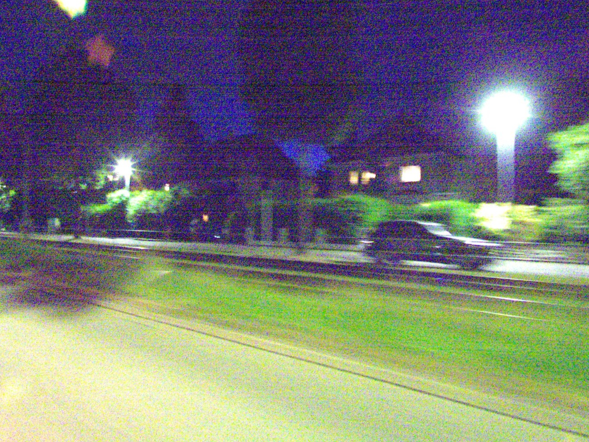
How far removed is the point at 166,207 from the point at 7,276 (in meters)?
24.0

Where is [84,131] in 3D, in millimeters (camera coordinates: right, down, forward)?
(-13647, -5625, 26848)

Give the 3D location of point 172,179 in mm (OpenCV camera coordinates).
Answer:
(-15458, -5071, 53063)

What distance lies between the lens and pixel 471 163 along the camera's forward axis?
3231 centimetres

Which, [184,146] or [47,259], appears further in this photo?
[184,146]

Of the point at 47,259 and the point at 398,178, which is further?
the point at 398,178

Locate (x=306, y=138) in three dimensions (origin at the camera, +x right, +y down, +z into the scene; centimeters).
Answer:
(49, -339, 1814)

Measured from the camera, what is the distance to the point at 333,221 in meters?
24.2

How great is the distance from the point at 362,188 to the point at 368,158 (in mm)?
2055

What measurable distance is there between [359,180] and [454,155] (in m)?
7.17

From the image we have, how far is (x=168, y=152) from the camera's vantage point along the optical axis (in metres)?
51.3

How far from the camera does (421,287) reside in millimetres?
10220

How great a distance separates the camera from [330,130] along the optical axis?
55.8 ft

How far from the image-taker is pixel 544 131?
70.7 feet

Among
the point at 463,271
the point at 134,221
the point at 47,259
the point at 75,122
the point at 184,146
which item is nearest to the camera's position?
the point at 47,259

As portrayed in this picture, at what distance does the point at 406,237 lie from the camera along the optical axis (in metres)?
15.3

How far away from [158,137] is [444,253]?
44.4 meters

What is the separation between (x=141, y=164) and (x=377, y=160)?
106ft

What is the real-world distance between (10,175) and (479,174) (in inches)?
1723

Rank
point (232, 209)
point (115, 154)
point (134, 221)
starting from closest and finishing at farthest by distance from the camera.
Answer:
point (115, 154)
point (134, 221)
point (232, 209)

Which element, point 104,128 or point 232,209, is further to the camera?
point 232,209

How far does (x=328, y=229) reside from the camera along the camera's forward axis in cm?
2451

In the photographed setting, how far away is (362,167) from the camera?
3475cm
